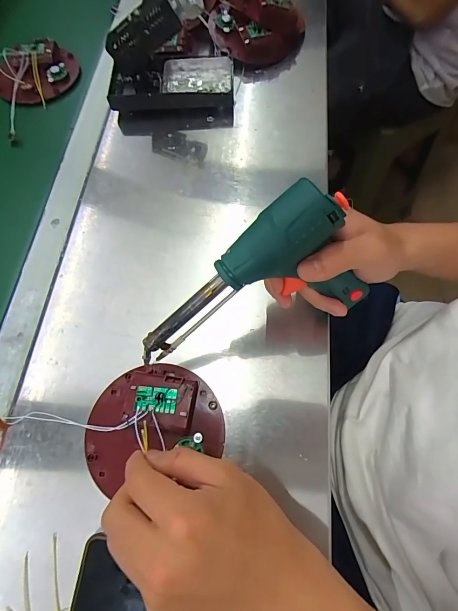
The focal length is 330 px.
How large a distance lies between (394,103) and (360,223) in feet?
2.257

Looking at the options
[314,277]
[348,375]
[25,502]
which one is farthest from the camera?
[348,375]

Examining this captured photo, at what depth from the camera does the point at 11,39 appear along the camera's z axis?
2.045 feet

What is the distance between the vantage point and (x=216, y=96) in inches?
17.34

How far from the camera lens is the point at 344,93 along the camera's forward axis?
70.0 centimetres

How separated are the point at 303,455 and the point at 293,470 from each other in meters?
0.038

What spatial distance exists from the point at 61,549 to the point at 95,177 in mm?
396

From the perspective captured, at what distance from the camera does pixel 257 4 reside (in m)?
0.477

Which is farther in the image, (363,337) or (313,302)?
(363,337)

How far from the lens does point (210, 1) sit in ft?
1.718

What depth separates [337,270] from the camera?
0.234 metres

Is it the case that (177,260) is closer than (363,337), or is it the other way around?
(177,260)

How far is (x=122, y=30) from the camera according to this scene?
408 millimetres

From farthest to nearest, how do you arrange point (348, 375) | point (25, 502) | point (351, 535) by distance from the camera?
1. point (348, 375)
2. point (351, 535)
3. point (25, 502)

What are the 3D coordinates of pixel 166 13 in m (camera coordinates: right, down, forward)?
(-0.069, -0.326, 0.380)

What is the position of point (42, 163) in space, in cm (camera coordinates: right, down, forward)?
(-26.9, -20.3, 48.8)

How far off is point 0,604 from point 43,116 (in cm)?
56.3

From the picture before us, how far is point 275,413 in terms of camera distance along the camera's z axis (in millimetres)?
745

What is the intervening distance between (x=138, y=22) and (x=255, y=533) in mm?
515

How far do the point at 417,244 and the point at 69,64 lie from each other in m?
0.564

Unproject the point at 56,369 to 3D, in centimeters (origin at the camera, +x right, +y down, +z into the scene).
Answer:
(-17.1, 6.4, 33.0)

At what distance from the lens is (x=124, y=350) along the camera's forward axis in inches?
13.18

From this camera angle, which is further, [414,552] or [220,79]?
[220,79]
